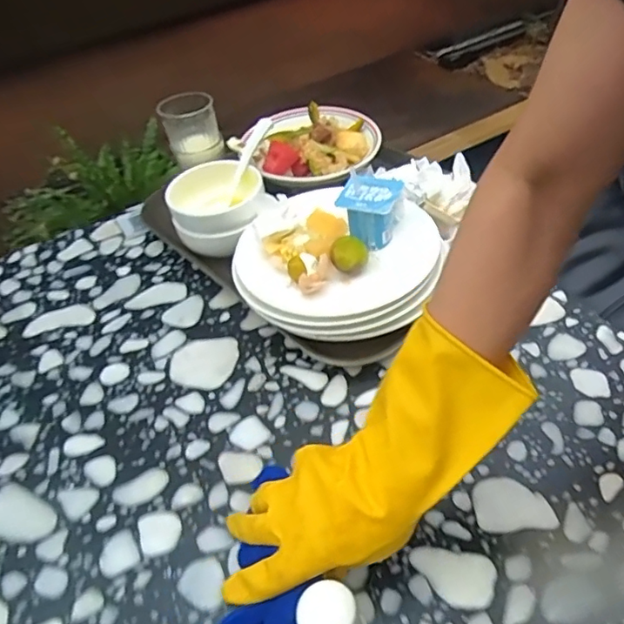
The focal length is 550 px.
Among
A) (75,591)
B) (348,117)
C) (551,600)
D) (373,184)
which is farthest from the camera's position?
(348,117)

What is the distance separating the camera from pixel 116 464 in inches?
20.89

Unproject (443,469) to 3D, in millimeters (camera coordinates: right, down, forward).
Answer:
(86, 102, 348)

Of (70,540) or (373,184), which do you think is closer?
(70,540)

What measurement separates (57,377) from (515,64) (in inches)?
94.17

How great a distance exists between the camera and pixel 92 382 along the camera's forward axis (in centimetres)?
60.1

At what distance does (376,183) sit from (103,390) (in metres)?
0.365

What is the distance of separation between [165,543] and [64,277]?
40.5 centimetres

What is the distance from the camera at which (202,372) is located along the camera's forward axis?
591mm

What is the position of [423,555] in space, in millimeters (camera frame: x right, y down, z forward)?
(89, 194, 428)

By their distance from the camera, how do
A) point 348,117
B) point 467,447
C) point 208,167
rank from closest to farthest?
point 467,447, point 208,167, point 348,117

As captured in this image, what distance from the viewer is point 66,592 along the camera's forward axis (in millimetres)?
452

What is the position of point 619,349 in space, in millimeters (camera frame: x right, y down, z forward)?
(318, 38, 542)

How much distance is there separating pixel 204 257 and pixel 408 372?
1.340 feet

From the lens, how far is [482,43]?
8.368 ft

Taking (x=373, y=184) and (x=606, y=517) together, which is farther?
(x=373, y=184)

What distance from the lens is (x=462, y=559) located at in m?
0.422

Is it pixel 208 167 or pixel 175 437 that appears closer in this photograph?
pixel 175 437

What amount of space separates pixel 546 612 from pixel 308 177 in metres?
0.535

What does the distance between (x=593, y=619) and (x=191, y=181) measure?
0.619 metres

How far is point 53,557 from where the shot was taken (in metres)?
0.474

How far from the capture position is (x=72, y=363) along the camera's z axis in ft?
2.057

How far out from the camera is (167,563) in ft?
1.495
